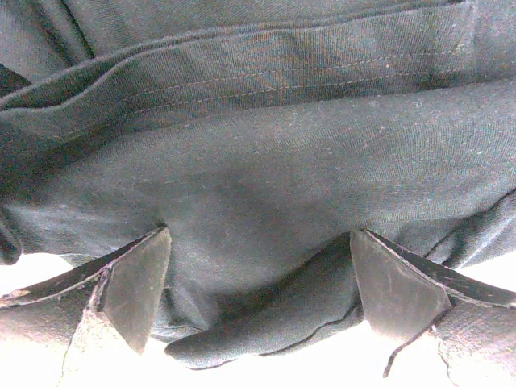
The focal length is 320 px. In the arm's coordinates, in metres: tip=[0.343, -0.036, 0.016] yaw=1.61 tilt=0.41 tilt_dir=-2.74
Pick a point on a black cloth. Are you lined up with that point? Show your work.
Black cloth: at (269, 139)
Spot straight below the gripper: (258, 234)
Gap right in the picture ≈ 0.006 m
Gap up in the picture ≈ 0.051 m
Picture right, in the arm's axes = (cos(yaw), sin(yaw)) = (cos(1.61), sin(1.61)) = (-0.039, 0.999)
Picture up, in the arm's axes = (-sin(yaw), cos(yaw)) = (-0.999, -0.039)
Move = gap right · picture right + gap up · picture up = 0.006 · (-0.039, 0.999) + 0.051 · (-0.999, -0.039) = (-0.051, 0.004) m
Goal = tip + move = (0.343, -0.036) + (-0.051, 0.004) = (0.292, -0.032) m
Length of the move = √((-0.051)² + 0.004²) = 0.051 m
Lined up (within 0.02 m)? 0.051 ≥ 0.02, so no
